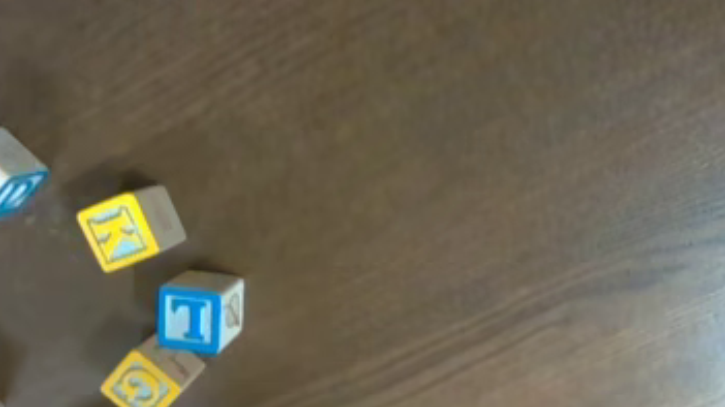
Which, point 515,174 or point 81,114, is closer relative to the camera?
point 515,174

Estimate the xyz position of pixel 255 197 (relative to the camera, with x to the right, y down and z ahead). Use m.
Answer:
(-0.052, -0.003, 0.346)

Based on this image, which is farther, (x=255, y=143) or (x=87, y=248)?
(x=87, y=248)

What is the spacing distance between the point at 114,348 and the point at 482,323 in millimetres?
196

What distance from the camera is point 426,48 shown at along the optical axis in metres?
0.318

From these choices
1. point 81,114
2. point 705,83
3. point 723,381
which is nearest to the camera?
point 705,83

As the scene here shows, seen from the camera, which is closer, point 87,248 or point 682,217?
point 682,217

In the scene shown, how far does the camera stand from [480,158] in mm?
321

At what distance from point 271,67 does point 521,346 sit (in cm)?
18.5

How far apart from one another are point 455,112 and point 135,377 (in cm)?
20.1

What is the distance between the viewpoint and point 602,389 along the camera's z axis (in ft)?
1.080

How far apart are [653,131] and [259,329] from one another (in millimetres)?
222

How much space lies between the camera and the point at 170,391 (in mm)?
338

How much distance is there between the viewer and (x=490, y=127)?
12.52 inches

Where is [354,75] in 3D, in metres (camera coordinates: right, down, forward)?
(-0.003, -0.061, 0.326)

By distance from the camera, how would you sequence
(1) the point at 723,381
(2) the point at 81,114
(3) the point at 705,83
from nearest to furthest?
(3) the point at 705,83 < (1) the point at 723,381 < (2) the point at 81,114

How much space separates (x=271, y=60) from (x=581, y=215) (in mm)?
167

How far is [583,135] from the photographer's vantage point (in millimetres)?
311

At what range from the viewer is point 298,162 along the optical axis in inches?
13.32

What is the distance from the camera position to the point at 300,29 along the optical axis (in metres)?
0.328

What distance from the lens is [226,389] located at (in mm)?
366

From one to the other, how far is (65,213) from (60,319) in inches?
2.26

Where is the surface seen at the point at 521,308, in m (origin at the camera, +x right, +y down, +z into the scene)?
(0.081, 0.053, 0.330)
